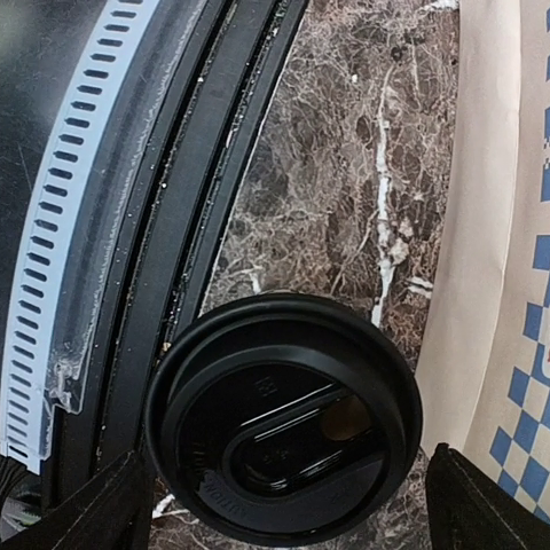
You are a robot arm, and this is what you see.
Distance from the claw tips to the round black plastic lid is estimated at 0.02 metres.
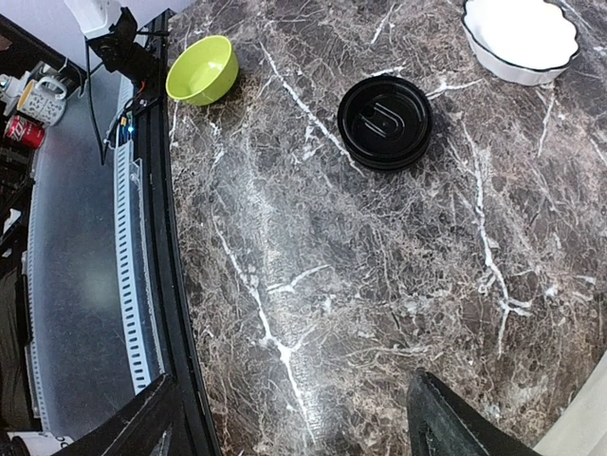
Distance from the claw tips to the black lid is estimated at 0.27 metres.
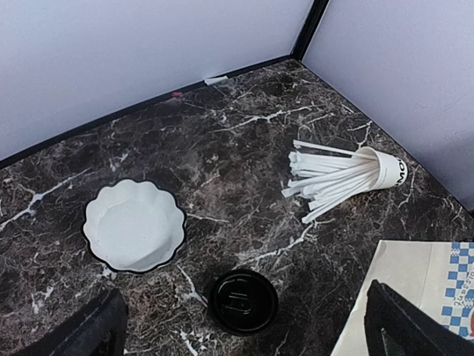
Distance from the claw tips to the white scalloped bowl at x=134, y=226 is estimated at 0.34 metres.
